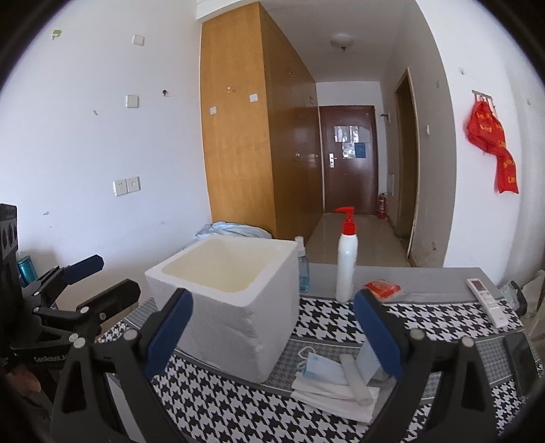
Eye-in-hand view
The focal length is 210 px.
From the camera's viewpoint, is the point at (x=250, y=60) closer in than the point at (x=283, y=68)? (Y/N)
Y
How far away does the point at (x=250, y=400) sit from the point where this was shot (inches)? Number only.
8.6
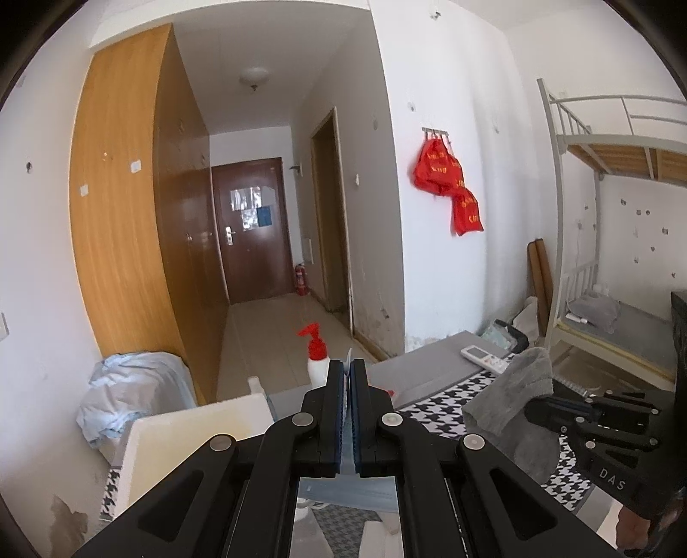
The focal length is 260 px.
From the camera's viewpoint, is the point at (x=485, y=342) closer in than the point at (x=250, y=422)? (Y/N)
N
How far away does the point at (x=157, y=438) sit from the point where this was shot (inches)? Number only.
8.5
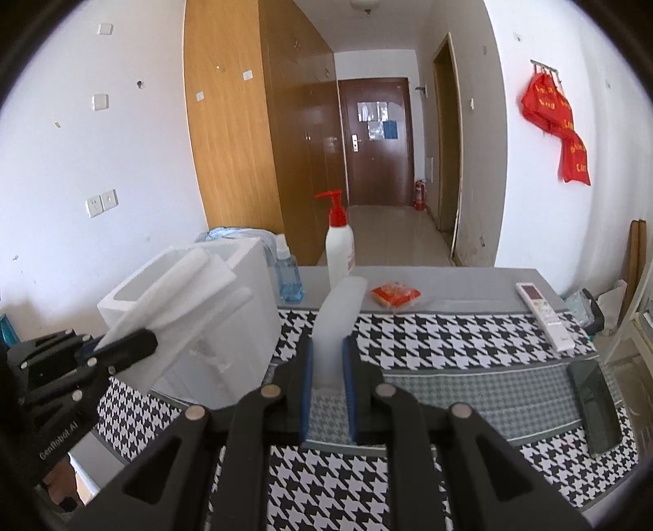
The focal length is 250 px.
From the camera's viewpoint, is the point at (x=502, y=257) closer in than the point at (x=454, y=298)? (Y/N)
N
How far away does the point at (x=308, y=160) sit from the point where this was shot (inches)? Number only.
74.2
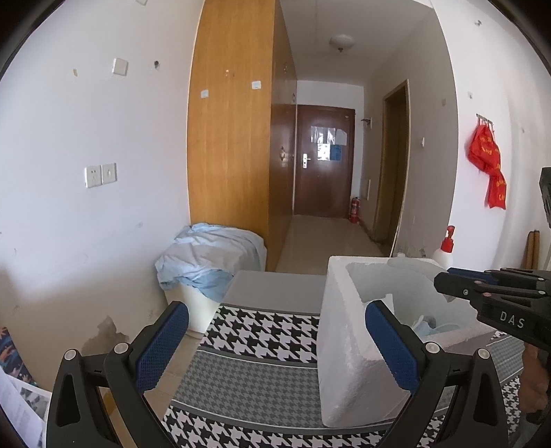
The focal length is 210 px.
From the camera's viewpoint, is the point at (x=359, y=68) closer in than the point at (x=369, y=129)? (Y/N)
Y
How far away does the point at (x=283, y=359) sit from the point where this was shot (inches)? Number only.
11.2
